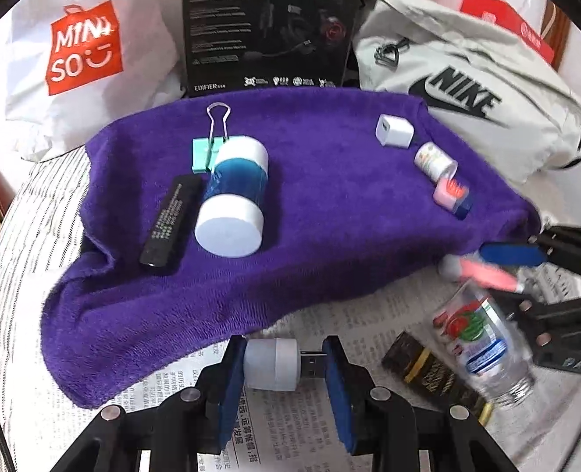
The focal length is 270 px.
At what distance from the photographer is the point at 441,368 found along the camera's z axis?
0.367 ft

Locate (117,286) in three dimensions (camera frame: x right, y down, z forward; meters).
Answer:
(-0.084, 0.022, 0.110)

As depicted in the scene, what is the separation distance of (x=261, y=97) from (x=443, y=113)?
23.1 centimetres

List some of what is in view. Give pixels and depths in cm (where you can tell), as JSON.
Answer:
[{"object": "grey Nike bag", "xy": [464, 85], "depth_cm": 24.7}, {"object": "small white jar", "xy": [435, 161], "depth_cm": 20.6}, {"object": "Miniso bag", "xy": [87, 54]}, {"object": "black Edifier box", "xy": [266, 32]}, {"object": "blue-and-white cylinder", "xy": [233, 203], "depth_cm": 13.0}, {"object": "pink-and-blue lip balm pot", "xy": [453, 194], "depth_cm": 18.6}]

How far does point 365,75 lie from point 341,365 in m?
0.375

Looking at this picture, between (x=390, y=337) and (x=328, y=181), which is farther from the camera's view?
(x=328, y=181)

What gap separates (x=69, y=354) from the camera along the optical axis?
3.08 inches

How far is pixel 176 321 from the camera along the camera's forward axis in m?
0.099

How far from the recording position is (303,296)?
12.0 centimetres

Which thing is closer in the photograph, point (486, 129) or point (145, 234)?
point (145, 234)

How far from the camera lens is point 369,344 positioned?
129mm

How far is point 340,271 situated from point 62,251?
19.5 cm

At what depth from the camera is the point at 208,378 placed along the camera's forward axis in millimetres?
78

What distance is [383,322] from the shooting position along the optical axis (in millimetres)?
137

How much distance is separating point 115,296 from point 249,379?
71 mm

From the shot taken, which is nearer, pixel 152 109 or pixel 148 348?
pixel 148 348

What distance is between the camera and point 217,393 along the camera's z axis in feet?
0.230

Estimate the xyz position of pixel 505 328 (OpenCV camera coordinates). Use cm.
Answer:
(11.5, 4.3, 10.3)
